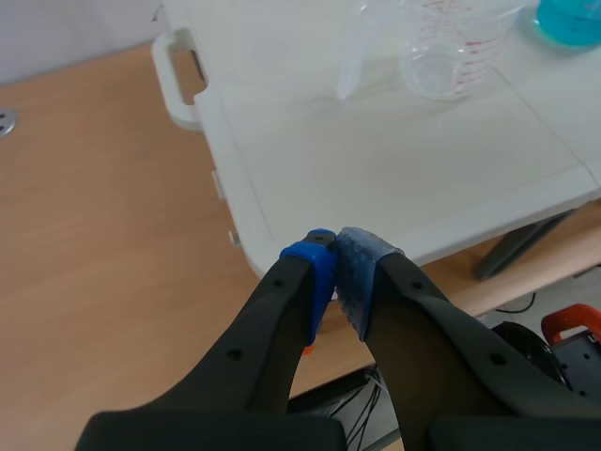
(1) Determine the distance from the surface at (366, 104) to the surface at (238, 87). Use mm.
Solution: It comes to 119 millimetres.
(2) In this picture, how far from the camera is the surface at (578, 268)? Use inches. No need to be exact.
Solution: Depth: 19 inches.
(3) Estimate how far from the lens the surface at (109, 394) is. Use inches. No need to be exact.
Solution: 17 inches from the camera.
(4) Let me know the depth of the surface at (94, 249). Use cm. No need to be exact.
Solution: 53 centimetres or so.
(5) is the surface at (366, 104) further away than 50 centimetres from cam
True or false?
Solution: False
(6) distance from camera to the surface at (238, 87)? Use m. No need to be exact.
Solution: The surface at (238, 87) sits about 0.34 metres away.
